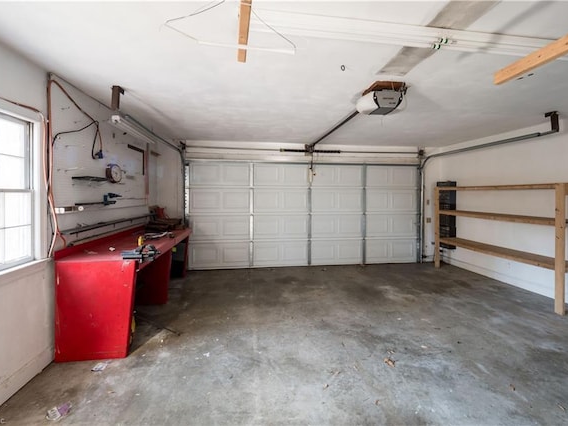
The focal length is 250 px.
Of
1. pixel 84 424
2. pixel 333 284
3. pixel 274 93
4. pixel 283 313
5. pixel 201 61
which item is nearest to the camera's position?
pixel 84 424

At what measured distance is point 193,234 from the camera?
16.7 ft

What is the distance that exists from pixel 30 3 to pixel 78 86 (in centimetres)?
123

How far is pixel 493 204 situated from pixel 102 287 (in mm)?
5832

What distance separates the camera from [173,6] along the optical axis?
148cm

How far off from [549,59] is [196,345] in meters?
3.36

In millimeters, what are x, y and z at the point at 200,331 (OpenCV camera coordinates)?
(-908, 1300, 2785)

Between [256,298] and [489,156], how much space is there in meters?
4.76

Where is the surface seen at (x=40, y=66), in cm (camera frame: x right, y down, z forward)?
(-202, -122, 215)

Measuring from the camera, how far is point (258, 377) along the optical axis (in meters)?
2.05

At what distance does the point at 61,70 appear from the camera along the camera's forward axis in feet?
7.33

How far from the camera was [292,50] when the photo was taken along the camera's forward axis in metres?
1.78

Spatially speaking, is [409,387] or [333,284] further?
[333,284]

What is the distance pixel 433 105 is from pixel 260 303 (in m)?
3.37

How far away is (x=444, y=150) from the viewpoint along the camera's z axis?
530 centimetres

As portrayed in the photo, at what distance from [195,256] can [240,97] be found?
3.42 metres

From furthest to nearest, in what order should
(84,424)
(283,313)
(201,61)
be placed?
(283,313) > (201,61) > (84,424)

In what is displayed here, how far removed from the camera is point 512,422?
5.23 ft

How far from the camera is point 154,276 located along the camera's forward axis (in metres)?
3.50

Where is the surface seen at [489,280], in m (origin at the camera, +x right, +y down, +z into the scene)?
(3.68, 1.21, 4.38)

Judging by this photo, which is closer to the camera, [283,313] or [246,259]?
[283,313]

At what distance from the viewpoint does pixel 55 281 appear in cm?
224
